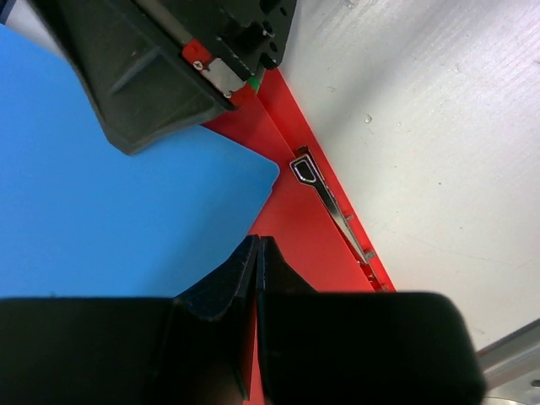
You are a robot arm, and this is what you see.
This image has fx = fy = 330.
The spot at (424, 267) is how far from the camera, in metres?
Somewhere near 0.175 metres.
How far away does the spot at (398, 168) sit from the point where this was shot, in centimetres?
Around 15.6 centimetres.
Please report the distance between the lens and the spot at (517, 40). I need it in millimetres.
127 millimetres, roughly.
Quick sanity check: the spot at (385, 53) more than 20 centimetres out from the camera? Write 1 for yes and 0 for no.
0
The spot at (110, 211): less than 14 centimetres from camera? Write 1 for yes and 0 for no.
0
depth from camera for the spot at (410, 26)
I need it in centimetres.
13.1 centimetres, roughly.
